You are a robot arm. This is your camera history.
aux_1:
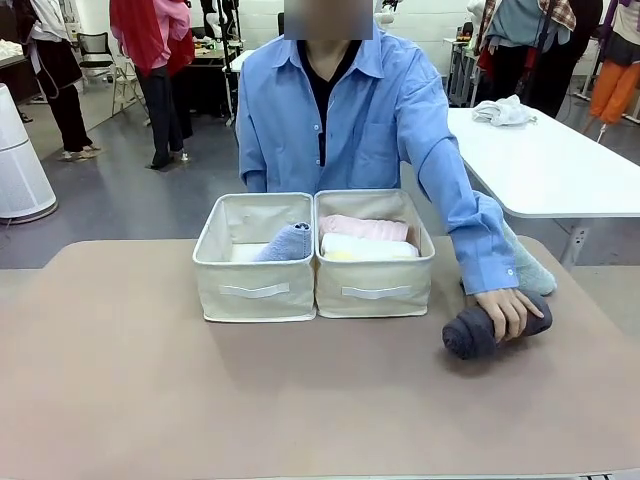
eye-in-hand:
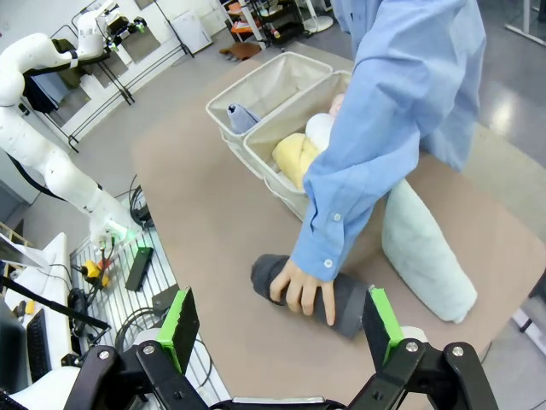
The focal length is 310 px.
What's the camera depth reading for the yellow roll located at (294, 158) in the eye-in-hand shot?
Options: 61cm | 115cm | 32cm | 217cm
61cm
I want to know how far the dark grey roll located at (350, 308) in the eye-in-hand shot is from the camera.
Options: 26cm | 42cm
42cm
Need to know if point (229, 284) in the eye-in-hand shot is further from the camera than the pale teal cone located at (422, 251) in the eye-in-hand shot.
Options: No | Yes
Yes
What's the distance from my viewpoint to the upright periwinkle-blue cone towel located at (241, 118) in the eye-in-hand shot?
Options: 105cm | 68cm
68cm
